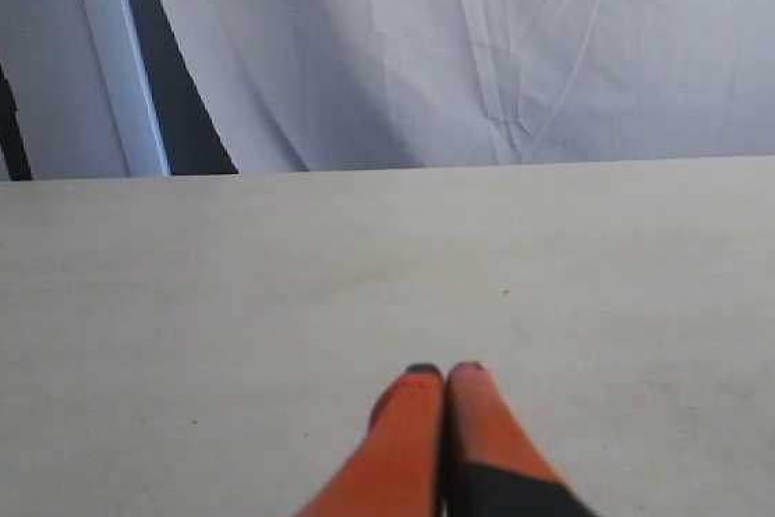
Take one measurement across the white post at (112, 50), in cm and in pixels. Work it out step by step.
Real span ≈ 4.5 cm
Edges: (96, 55), (138, 45)
Span in pixels = √((138 − 96)² + (55 − 45)²) = 43 px
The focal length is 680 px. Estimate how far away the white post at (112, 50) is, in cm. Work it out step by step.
Depth = focal length × real span / span in pixels = 680 × 4.5 / 43 = 71.2 cm
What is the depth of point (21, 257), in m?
0.54
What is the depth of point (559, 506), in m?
0.07
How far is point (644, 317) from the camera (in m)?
0.46
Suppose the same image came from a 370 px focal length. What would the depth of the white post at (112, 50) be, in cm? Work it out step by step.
Depth = focal length × real span / span in pixels = 370 × 4.5 / 43 = 38.7 cm
